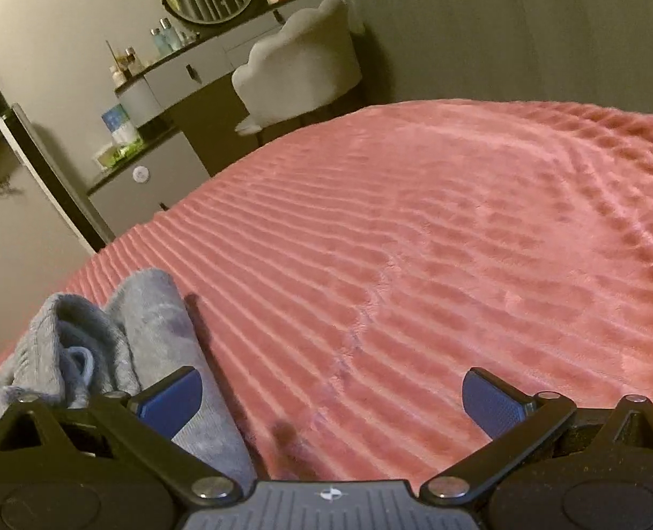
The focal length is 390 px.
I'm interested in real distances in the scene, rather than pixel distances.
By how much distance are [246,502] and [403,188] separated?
26.1 cm

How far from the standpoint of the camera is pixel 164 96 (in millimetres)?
1217

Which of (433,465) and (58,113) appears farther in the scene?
(58,113)

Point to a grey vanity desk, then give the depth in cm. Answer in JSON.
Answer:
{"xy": [197, 69], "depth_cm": 123.0}

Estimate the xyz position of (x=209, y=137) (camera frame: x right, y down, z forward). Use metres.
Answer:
(-0.424, -0.464, 1.367)

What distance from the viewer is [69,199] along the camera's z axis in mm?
1313

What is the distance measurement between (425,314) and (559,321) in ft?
0.21

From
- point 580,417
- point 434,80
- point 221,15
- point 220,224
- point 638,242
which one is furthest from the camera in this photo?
point 221,15

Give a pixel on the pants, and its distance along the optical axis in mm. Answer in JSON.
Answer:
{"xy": [122, 337], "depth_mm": 243}

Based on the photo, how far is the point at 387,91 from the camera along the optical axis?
143.7cm

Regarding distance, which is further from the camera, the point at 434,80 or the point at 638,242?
the point at 434,80

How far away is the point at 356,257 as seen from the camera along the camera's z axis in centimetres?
24.5

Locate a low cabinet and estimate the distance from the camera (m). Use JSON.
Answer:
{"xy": [143, 182], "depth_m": 1.281}

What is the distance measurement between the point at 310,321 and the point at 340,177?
0.570ft

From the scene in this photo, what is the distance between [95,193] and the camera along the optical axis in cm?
121.4

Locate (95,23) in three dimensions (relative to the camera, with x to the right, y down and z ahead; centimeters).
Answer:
(-97.0, -102.0, 125.3)

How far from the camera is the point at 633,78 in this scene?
595 millimetres

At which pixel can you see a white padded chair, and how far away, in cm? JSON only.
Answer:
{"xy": [299, 59], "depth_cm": 111.9}

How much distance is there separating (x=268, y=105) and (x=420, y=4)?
0.59m

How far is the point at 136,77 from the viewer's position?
117.9cm

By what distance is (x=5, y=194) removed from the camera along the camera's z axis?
137.8 cm
